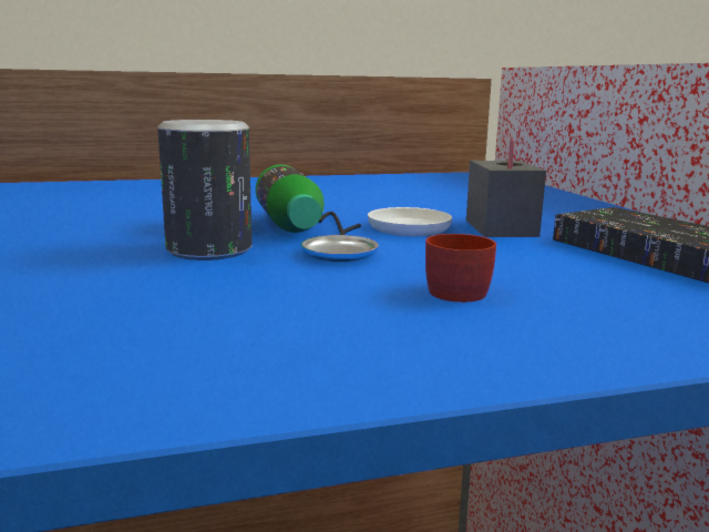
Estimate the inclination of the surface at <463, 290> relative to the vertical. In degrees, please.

12

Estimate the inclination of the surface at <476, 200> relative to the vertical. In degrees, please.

0

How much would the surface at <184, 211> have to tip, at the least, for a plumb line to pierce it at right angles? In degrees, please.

90

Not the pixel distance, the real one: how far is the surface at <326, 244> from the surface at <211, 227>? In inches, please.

4.2

